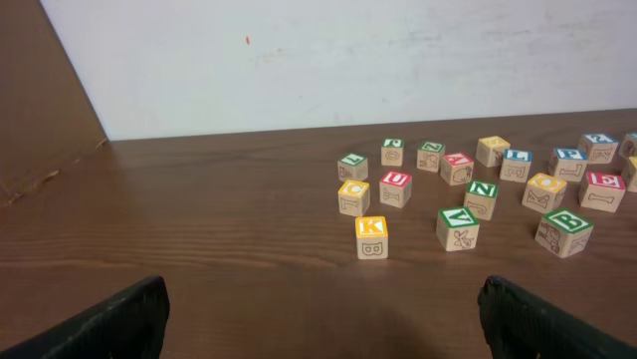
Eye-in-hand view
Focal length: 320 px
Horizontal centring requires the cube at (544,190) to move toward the left.
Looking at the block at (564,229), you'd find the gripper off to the left in this shot.
